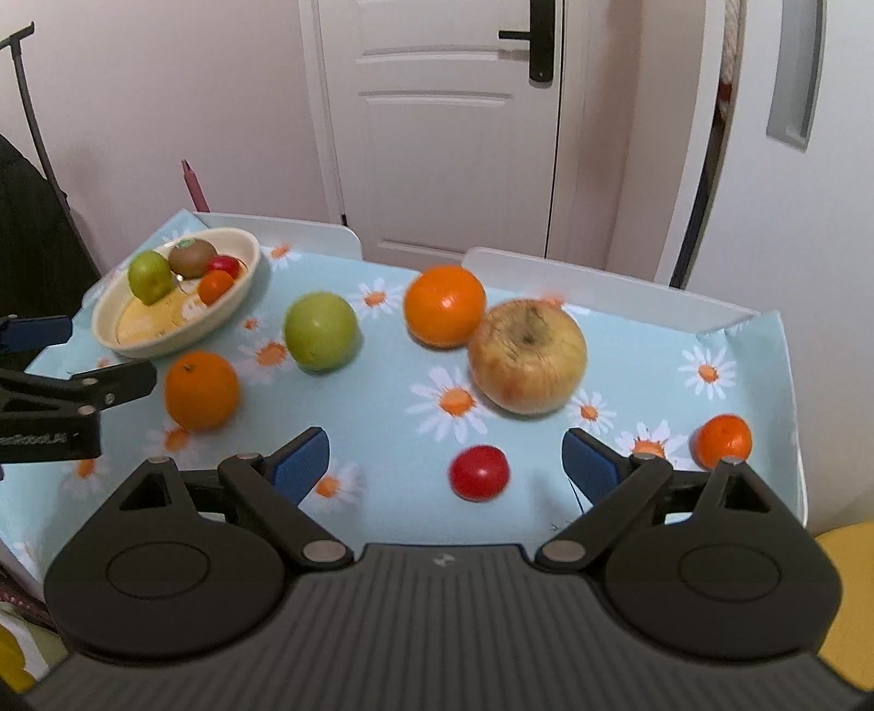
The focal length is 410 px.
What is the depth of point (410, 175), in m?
1.274
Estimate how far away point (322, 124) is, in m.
1.231
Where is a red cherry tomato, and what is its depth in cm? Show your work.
Location: (480, 470)
Edges: (450, 481), (508, 466)
Size in the image = sqrt((508 - 450)^2 + (481 - 466)^2) = 60 px
Physical size ≈ 3.3 cm
Depth = focal length * physical size / size in the image = 410 * 3.3 / 60 = 22.6 cm
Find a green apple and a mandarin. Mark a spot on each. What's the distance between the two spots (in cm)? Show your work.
Green apple: at (320, 329), depth ≈ 26.7 cm
Mandarin: at (444, 304), depth ≈ 28.4 cm
Difference in the image plane ≈ 8.6 cm
Depth difference = 28.4 - 26.7 = 1.7 cm
Straight-line distance = sqrt(difference in the image plane^2 + depth difference^2) = sqrt(8.6^2 + 1.7^2) = 8.8 cm
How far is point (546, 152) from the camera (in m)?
1.059
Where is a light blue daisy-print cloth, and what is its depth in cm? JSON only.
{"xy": [399, 413], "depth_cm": 26.5}
